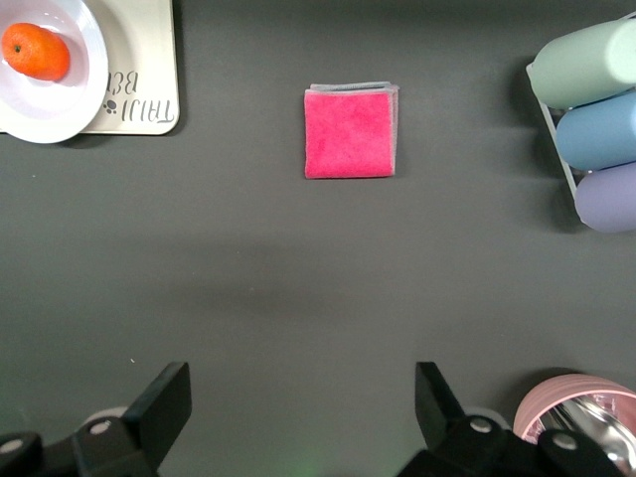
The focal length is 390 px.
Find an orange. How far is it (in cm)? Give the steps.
Location: (34, 50)
Edges: (26, 75), (44, 28)
Size in the image = sqrt((44 - 26)**2 + (75 - 28)**2) = 50 px
Physical size ~ 6.5 cm
Distance = focal length * physical size / size in the image = 390 * 6.5 / 50 = 50.7 cm
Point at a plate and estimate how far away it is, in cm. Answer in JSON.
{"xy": [41, 111], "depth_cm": 56.1}
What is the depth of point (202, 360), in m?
0.636
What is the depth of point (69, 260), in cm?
62.3
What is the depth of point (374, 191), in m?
0.537
